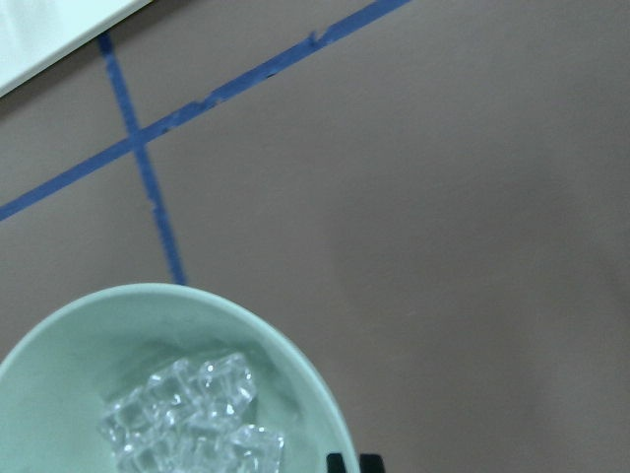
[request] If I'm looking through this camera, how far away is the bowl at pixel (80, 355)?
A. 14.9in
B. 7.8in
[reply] B. 7.8in
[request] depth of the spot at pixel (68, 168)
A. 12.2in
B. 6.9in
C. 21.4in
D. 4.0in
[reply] A. 12.2in
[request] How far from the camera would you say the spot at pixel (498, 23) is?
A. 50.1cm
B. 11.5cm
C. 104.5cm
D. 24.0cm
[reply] D. 24.0cm
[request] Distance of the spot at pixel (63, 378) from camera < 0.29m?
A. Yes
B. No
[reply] A. Yes
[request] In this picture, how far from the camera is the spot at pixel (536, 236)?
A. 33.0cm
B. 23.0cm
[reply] B. 23.0cm
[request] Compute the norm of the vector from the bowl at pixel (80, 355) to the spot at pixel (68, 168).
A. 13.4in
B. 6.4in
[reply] B. 6.4in
